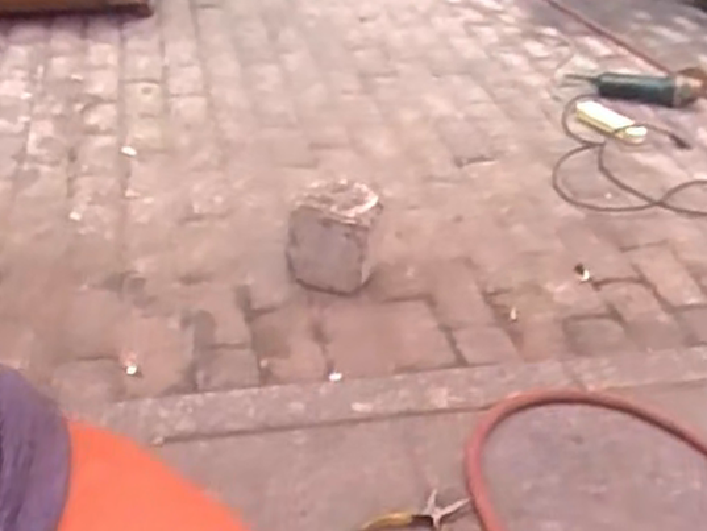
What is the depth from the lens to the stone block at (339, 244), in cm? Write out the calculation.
Edge pixels: (333, 181), (334, 294)
Real size across the view: about 19.3 cm
Apparent size = sqrt((334 - 333)^2 + (294 - 181)^2) = 113 px
Focal length: about 950 px
Distance from the camera = focal length * real size / apparent size = 950 * 19.3 / 113 = 162.3 cm
